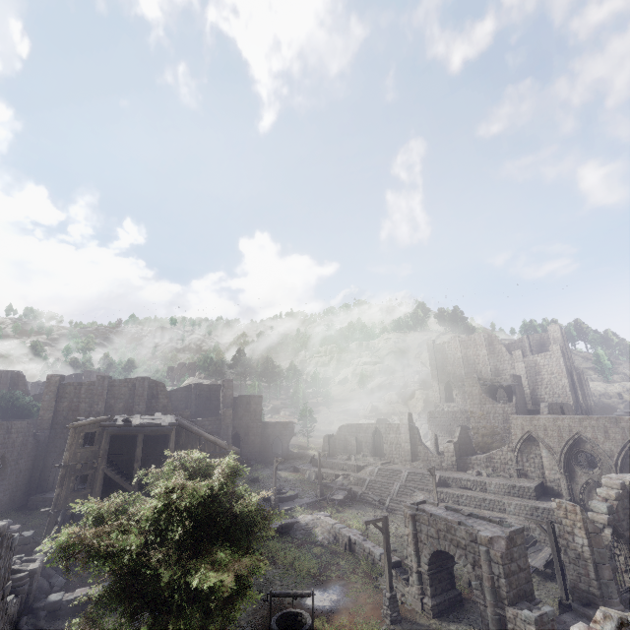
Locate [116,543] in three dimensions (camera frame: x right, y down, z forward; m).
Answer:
(-5.80, 6.70, 9.22)

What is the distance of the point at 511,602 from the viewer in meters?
13.8

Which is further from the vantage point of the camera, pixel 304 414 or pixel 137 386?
pixel 304 414

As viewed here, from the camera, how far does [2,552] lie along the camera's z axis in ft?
40.8

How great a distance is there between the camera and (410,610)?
17.2 m

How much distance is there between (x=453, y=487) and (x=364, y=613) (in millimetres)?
19295

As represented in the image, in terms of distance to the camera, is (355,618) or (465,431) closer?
(355,618)

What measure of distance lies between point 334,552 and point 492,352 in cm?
4307

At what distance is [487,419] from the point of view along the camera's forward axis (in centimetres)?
4356

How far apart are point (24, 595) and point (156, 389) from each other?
952 inches

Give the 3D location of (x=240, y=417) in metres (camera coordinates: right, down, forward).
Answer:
(-12.40, 17.16, 52.56)

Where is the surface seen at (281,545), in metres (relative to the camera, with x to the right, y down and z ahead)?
(-2.55, 17.36, 23.69)

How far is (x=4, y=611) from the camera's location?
13.5 meters

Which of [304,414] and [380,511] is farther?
[304,414]

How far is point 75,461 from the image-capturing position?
22.2 meters

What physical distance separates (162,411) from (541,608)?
37.3 meters

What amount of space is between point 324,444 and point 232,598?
42361 millimetres

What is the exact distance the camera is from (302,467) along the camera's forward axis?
45969 millimetres

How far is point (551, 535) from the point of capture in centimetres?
1705

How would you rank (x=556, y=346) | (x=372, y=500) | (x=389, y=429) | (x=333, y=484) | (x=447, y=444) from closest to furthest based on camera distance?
(x=372, y=500)
(x=447, y=444)
(x=333, y=484)
(x=389, y=429)
(x=556, y=346)

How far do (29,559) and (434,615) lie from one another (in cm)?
2173

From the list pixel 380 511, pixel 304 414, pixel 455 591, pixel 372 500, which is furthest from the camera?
pixel 304 414

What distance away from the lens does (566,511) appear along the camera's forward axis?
1587 cm
